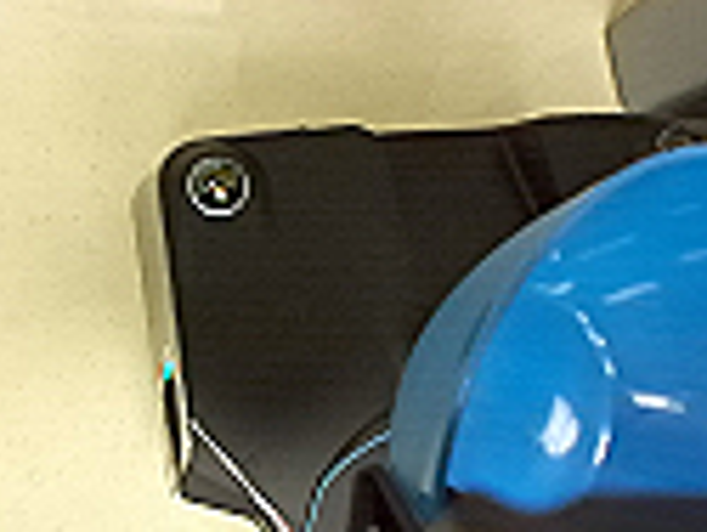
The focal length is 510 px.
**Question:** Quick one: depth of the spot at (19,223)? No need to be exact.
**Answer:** 0.67 m from the camera.

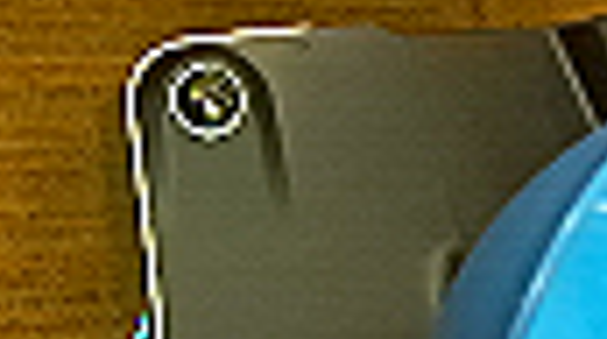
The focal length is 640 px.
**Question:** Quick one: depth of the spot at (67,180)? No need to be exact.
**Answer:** 0.62 m from the camera.

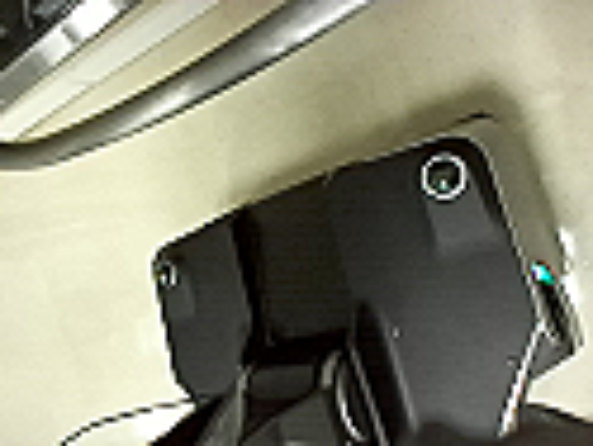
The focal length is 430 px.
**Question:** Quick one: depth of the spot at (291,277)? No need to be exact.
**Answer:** 0.71 m from the camera.

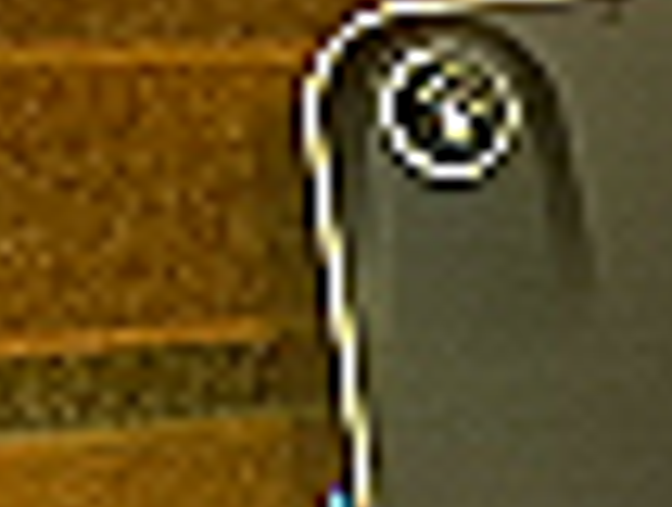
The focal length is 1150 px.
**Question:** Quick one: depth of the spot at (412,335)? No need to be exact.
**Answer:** 0.45 m from the camera.

